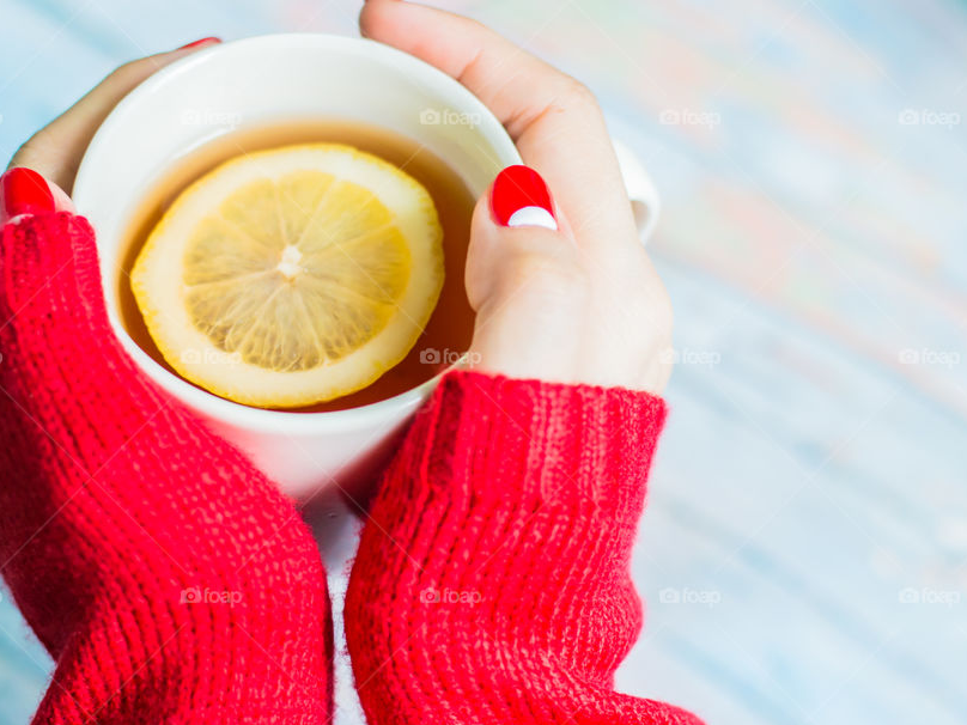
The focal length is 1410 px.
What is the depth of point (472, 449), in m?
0.283
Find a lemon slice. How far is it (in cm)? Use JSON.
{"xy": [292, 275], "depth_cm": 31.5}
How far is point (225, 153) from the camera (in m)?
0.323
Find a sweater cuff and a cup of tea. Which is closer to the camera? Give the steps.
Sweater cuff: pixel (540, 438), depth ≈ 28.5 cm
Cup of tea: pixel (284, 116), depth ≈ 32.1 cm
Comparison: 28.5 < 32.1
Closer to the camera: sweater cuff
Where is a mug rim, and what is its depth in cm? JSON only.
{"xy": [244, 47], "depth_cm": 29.7}
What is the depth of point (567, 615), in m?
0.304
